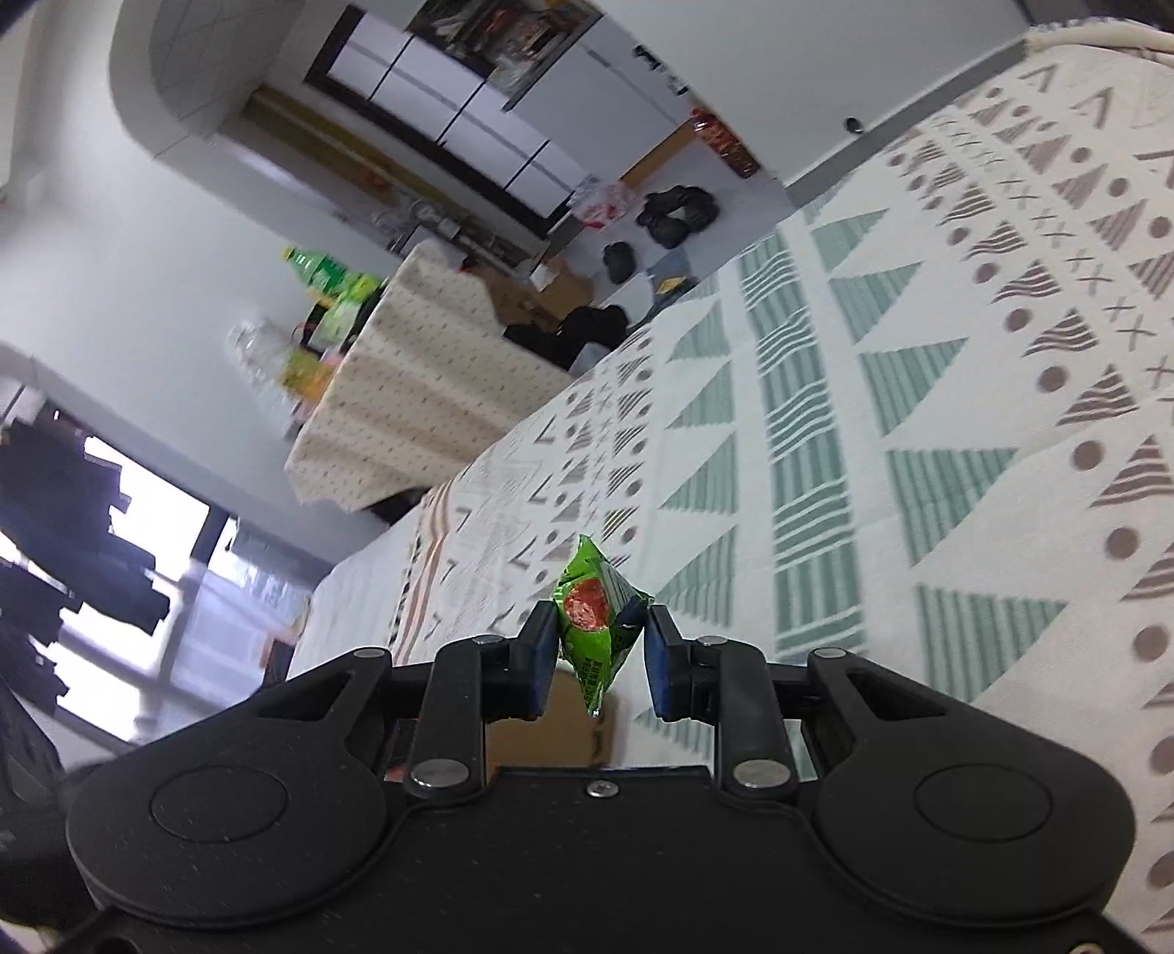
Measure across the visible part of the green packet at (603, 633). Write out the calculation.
Real span ≈ 2.0 cm
Opposite edges: (557, 610), (632, 647)
Span in the image = √((632 − 557)² + (647 − 610)²) = 84 px
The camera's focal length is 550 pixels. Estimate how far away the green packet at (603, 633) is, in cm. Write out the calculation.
Depth = focal length × real span / span in the image = 550 × 2.0 / 84 = 13.1 cm
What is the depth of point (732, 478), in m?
0.37
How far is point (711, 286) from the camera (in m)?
0.51
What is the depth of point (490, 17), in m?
2.00
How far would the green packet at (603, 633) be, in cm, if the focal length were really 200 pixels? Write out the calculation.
Depth = focal length × real span / span in the image = 200 × 2.0 / 84 = 4.8 cm
